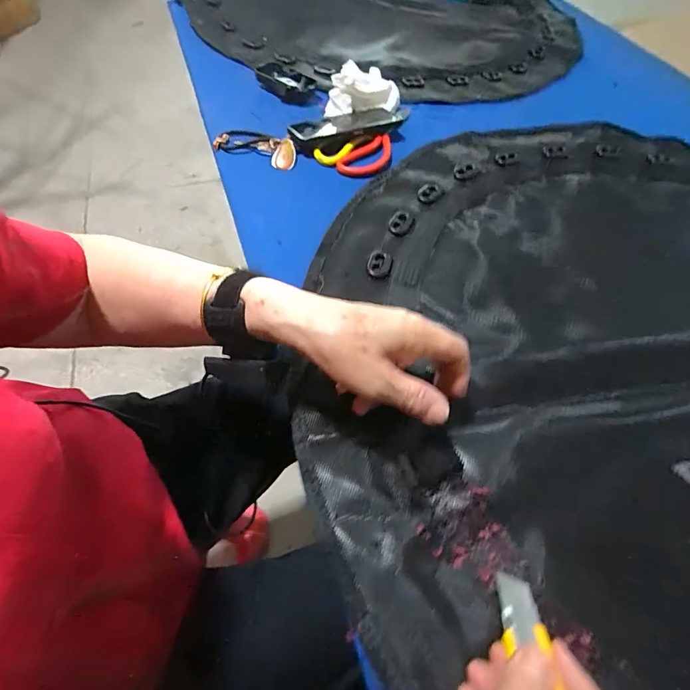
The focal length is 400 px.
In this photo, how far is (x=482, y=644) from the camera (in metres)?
0.265

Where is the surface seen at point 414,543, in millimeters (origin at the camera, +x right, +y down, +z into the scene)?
(52, 150, 299)

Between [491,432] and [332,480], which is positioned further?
[491,432]

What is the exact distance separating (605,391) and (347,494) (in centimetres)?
26.9

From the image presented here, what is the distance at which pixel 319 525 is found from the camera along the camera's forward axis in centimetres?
30.7

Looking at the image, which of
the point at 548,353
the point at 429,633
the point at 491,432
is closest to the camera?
the point at 429,633

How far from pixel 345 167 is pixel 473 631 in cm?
53.1

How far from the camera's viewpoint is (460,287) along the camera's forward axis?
451mm

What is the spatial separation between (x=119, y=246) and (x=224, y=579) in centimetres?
35.9

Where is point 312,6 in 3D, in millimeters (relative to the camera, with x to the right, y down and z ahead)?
(-72, -755, 885)

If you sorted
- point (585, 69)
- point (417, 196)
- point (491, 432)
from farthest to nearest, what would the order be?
1. point (585, 69)
2. point (417, 196)
3. point (491, 432)

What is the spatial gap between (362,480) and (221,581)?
0.765 feet

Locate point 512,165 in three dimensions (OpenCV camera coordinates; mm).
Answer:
(252, -269, 594)

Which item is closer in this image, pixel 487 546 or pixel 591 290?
pixel 487 546

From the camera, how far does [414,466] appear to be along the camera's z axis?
1.078ft

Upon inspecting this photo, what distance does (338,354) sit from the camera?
26.9 centimetres

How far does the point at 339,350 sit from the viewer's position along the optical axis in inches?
10.56

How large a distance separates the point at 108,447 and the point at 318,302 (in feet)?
0.873

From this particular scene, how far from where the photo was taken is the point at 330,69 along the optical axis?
746 mm

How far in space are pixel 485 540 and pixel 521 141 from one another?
1.994 ft

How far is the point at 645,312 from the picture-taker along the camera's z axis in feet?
1.457

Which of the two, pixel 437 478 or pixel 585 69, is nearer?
pixel 437 478

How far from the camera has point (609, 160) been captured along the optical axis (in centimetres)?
62.0
